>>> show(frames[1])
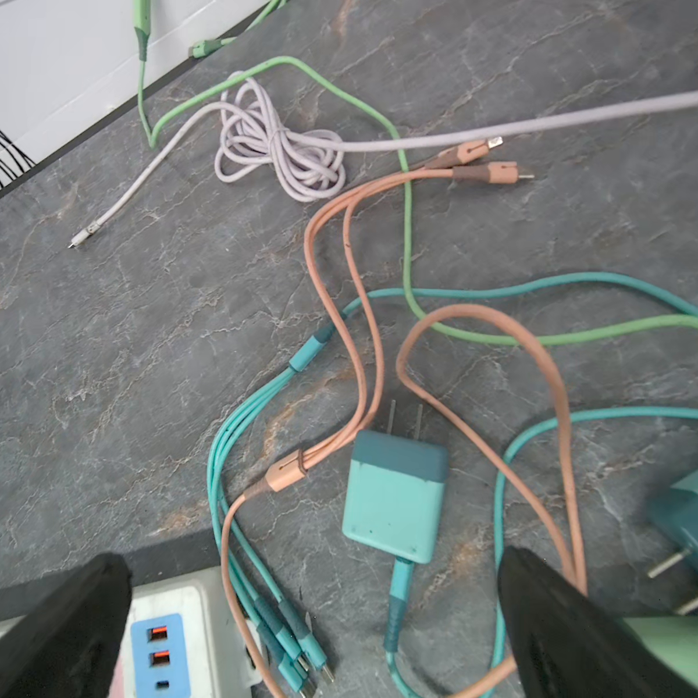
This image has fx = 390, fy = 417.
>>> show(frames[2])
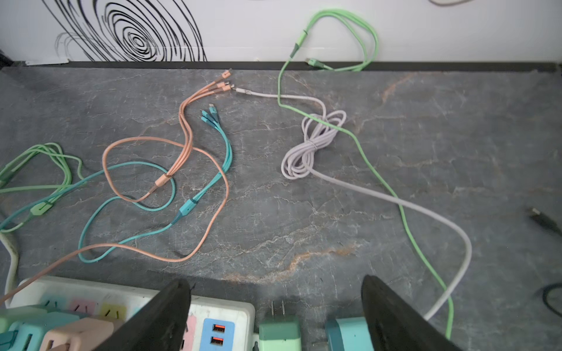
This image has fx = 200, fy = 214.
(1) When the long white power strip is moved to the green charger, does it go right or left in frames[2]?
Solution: Right
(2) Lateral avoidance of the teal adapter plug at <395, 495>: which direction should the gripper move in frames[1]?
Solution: Left
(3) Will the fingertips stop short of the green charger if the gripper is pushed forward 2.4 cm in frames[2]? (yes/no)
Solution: Yes
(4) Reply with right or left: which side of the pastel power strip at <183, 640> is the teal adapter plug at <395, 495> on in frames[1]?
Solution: Right
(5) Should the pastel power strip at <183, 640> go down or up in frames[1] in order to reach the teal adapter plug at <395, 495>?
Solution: Up
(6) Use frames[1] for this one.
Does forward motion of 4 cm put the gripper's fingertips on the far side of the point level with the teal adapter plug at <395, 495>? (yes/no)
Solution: No
